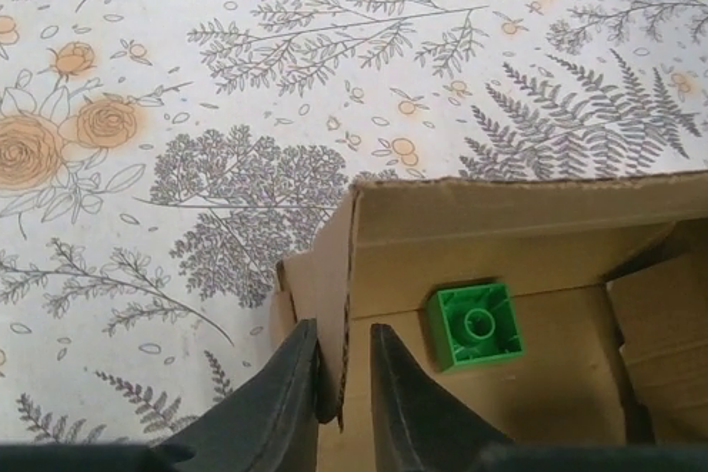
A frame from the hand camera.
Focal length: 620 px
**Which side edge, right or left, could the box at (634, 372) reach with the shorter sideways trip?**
right

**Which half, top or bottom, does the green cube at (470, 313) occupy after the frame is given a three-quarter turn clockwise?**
top

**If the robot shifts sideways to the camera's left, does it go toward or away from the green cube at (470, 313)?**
away from

